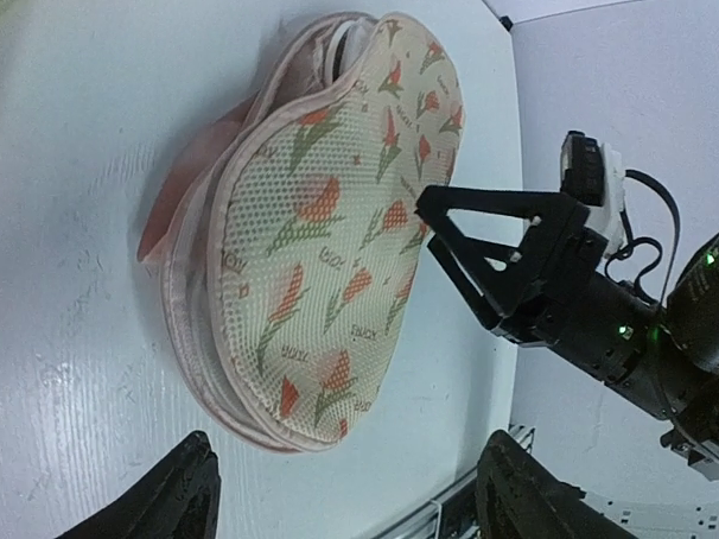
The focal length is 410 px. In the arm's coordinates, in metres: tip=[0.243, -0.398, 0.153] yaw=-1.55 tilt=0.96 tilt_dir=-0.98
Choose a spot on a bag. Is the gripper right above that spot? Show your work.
Bag: pixel (285, 233)
Where the gripper would land: (137, 352)
Error right in the picture ≈ 0.048 m
Error up in the picture ≈ 0.061 m
Picture right, in the arm's axes = (cos(yaw), sin(yaw)) = (cos(-1.55), sin(-1.55)) = (0.021, -1.000)
Picture up, in the arm's axes = (-sin(yaw), cos(yaw)) = (1.000, 0.021)
Move = error right × picture right + error up × picture up = 0.048 × (0.021, -1.000) + 0.061 × (1.000, 0.021) = (0.062, -0.047) m
Target = tip + move = (0.243, -0.398) + (0.062, -0.047) = (0.305, -0.445) m
Distance to move = √(0.062² + (-0.047)²) = 0.078 m
Lined up (within 0.02 m)? 0.078 ≥ 0.02, so no
